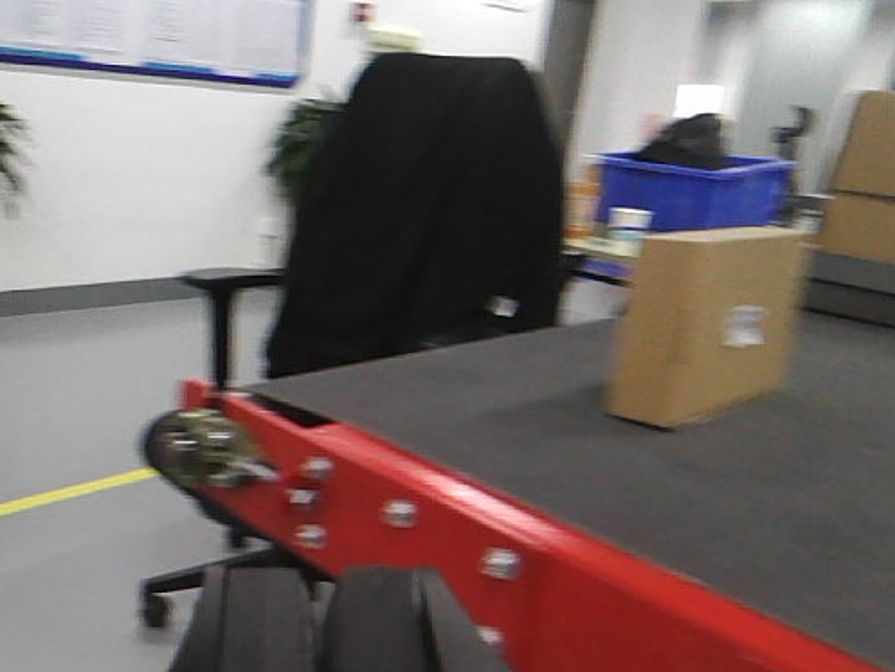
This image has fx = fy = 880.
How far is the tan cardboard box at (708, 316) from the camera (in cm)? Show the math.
Actual span ~ 17.2 cm
Edge pixels: (692, 420), (722, 230)
Span in pixels = sqrt((722 - 692)**2 + (420 - 230)**2) = 192 px
Depth = focal length * actual span / span in pixels = 880 * 17.2 / 192 = 78.8 cm
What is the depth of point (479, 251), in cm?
153.8
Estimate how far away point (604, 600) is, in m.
0.49
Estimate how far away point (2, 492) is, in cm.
228.5
